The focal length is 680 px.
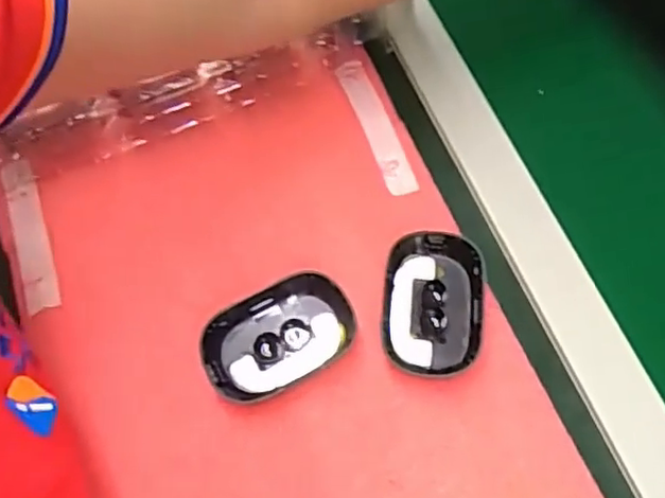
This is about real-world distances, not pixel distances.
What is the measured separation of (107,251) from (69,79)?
152 mm

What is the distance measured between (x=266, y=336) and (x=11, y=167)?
0.207m

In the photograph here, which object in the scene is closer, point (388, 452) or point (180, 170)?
point (388, 452)

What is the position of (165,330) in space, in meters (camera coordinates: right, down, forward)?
(-0.101, 0.049, 0.418)

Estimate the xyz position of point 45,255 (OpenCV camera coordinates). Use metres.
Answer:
(-0.182, 0.004, 0.441)

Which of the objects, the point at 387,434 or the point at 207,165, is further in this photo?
the point at 207,165

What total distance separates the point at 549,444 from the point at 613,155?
24.7 centimetres

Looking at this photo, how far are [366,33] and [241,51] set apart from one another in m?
0.148

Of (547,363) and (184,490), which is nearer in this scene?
(184,490)

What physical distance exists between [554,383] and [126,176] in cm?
31.3

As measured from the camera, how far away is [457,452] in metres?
0.374

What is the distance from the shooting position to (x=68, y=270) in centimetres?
43.9

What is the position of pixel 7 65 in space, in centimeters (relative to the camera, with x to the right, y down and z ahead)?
(-13.2, -7.5, 28.3)

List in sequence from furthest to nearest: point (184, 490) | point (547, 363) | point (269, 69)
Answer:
point (269, 69)
point (547, 363)
point (184, 490)

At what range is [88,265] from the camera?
1.448 ft

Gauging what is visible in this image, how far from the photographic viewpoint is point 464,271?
0.414 metres

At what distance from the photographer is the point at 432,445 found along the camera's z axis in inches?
14.84

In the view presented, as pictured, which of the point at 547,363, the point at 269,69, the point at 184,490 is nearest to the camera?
the point at 184,490

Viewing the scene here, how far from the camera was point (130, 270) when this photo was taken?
441 mm

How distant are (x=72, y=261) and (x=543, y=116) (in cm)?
35.3

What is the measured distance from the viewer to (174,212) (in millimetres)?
462

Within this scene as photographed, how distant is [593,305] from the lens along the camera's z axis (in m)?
0.414

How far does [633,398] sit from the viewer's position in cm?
38.8
